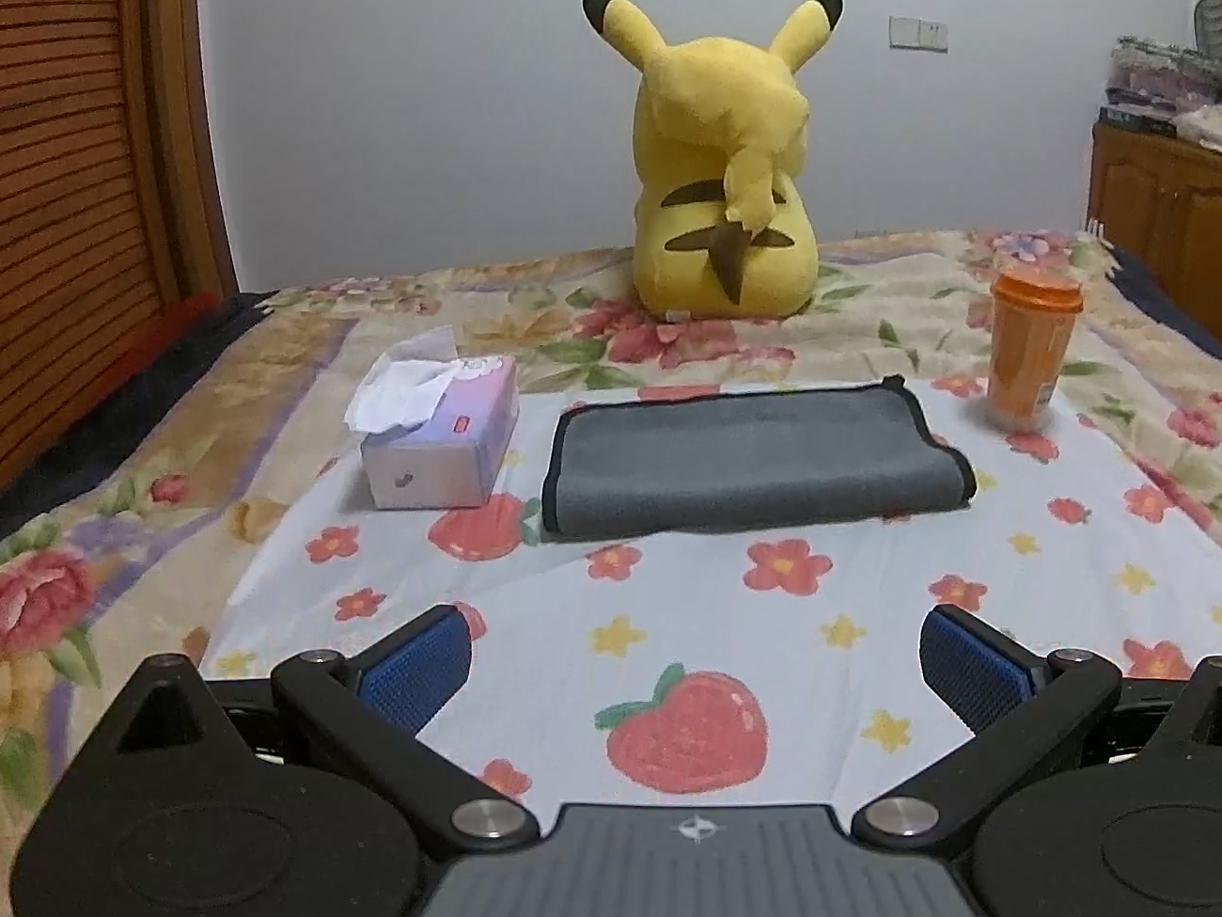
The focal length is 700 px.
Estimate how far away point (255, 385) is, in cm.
66.8
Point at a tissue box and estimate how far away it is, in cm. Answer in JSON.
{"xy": [446, 463], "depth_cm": 46.6}
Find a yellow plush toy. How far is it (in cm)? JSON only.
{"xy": [722, 110], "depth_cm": 71.4}
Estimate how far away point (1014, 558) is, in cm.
42.2
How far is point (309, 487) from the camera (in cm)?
51.5
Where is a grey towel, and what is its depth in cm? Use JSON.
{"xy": [811, 454], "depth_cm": 51.6}
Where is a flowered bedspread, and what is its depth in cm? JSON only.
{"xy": [127, 573], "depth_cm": 38.7}
